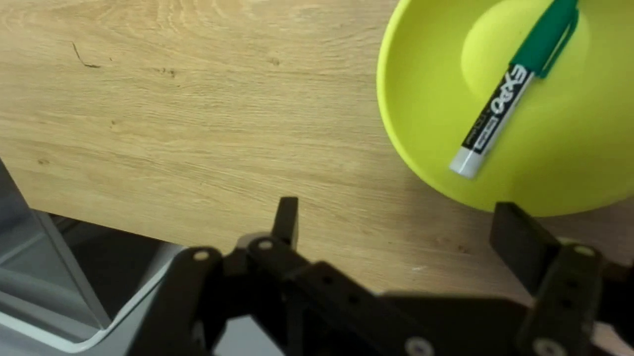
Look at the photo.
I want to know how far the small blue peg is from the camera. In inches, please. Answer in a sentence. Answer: I can't find the small blue peg in this picture.
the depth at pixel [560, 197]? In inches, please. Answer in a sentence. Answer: The camera is 9.1 in from pixel [560, 197].
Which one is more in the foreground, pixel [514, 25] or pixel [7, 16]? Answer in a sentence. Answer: The nearer one is pixel [514, 25].
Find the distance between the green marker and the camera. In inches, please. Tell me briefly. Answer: 9.9 in from the camera.
